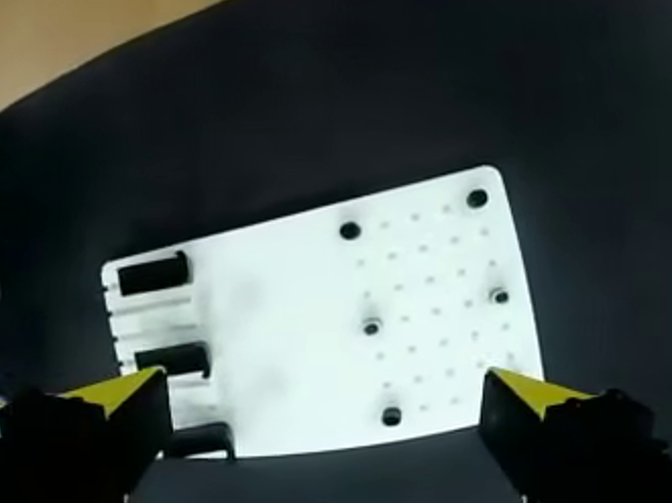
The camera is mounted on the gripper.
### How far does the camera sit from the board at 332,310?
Approximately 270 millimeters

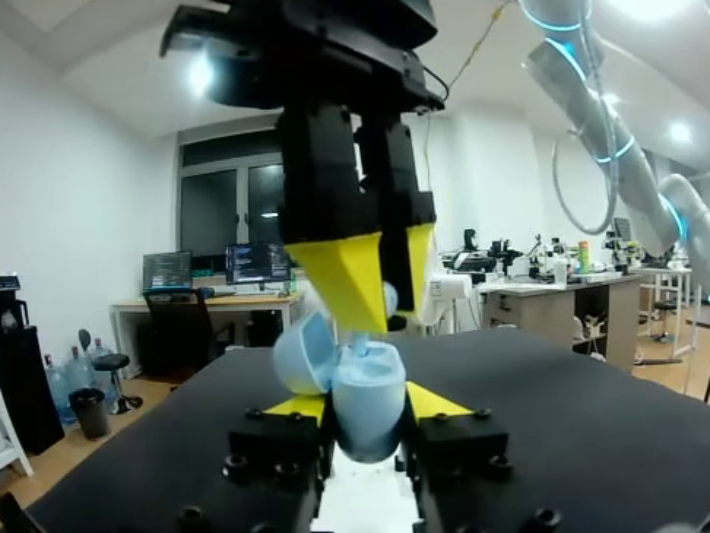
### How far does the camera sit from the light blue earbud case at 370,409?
Approximately 88 millimeters

